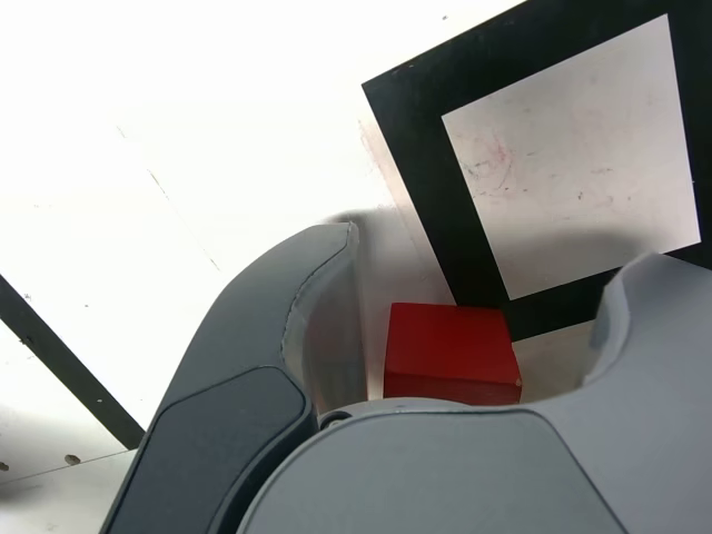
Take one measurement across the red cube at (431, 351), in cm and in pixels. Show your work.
True size ≈ 4.0 cm
Edge pixels: (386, 348), (515, 359)
Apparent size = √((515 − 386)² + (359 − 348)²) = 129 px
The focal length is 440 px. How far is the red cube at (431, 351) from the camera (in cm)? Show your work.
Depth = focal length × true size ÷ apparent size = 440 × 4.0 ÷ 129 = 13.6 cm
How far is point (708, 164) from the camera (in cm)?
12.6
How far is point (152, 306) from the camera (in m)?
0.180
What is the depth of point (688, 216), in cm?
13.4
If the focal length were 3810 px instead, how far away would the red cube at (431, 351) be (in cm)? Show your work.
Depth = focal length × true size ÷ apparent size = 3810 × 4.0 ÷ 129 = 118.1 cm
